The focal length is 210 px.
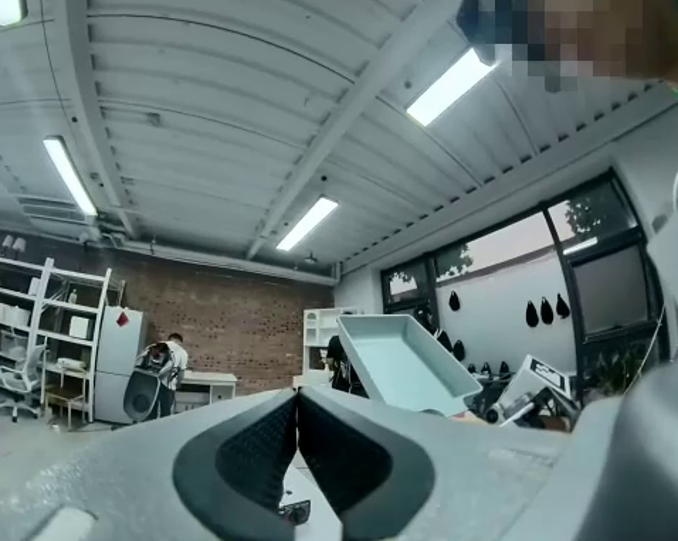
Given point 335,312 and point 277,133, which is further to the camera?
point 335,312

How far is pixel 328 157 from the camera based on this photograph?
1974 millimetres

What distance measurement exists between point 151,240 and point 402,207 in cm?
405.8

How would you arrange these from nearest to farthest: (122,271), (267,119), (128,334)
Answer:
(267,119) < (128,334) < (122,271)

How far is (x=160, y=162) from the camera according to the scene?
1632 mm

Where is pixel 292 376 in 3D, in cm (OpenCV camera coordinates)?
(-82.0, 198.7, 367.2)

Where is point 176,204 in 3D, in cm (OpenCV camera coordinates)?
(-209.5, -91.6, 228.1)

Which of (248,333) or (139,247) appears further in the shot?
(248,333)

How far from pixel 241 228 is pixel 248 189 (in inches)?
36.85

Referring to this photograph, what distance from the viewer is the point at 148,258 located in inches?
105.45

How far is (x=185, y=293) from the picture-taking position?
2.921 meters

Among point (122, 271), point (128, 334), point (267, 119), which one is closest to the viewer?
point (267, 119)

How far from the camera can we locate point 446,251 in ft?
10.491

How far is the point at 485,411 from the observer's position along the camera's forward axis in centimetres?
185.8

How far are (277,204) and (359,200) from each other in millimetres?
1005

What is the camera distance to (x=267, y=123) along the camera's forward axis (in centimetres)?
155.3

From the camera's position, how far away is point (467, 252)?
294.0 centimetres

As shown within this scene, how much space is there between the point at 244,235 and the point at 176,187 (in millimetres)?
1343

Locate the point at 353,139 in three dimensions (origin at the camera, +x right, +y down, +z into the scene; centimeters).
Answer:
(16.3, -117.7, 179.9)

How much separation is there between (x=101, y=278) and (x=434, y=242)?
4677mm

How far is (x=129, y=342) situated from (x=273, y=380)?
241.6cm

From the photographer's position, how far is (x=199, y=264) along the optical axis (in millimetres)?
3068

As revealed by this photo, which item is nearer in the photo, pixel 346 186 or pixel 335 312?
pixel 346 186
